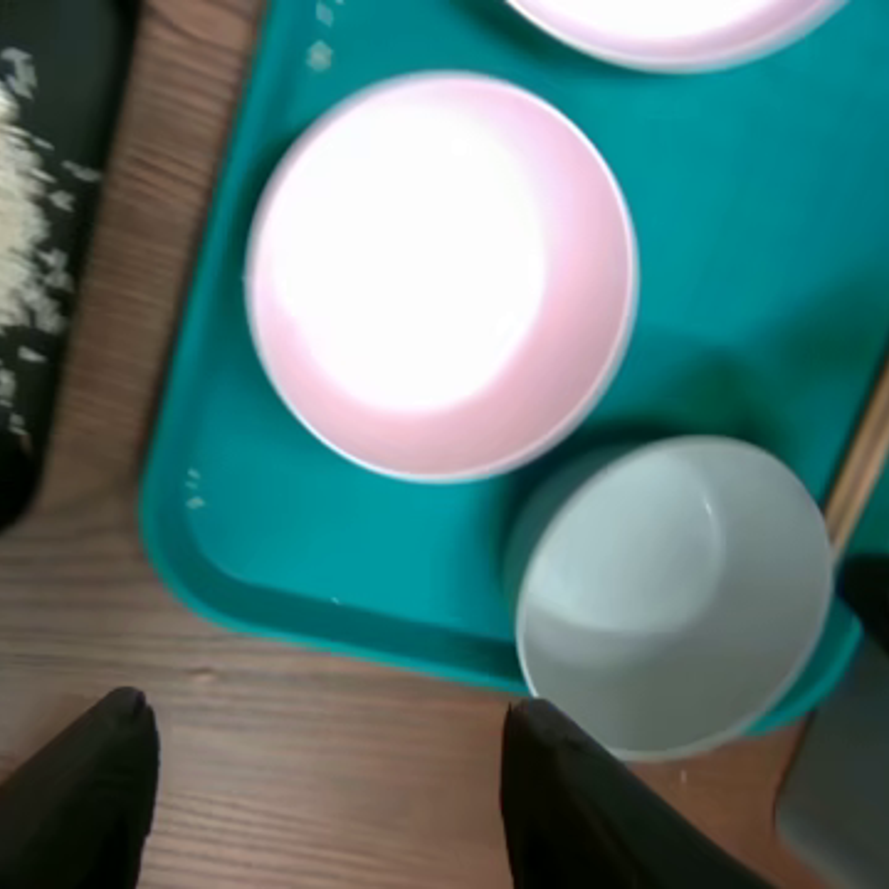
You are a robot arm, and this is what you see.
Prompt: Relative to my fingertips, how far to the side is the pink bowl at (443,272) (centimetres)?
Response: right 3.8 centimeters

Prompt: Along the tool's pointing axis, how far past the tip is the pink bowl at (443,272) (centimetres)?
Response: 20.5 centimeters

